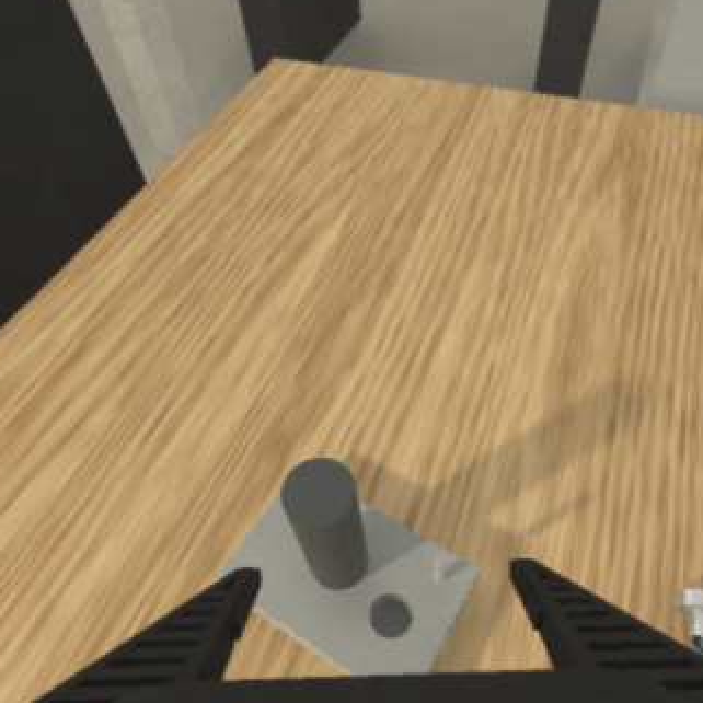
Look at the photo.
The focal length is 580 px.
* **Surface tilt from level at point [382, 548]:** 0°
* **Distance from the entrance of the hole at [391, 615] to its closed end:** 0.011 m
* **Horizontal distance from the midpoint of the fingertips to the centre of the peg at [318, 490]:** 0.041 m
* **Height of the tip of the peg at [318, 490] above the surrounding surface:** 0.067 m
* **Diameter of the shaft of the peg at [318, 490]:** 0.025 m
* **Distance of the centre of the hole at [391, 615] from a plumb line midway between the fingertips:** 0.011 m
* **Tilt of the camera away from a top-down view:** 39°
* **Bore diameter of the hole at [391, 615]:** 0.017 m
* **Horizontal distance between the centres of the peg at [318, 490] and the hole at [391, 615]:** 0.031 m
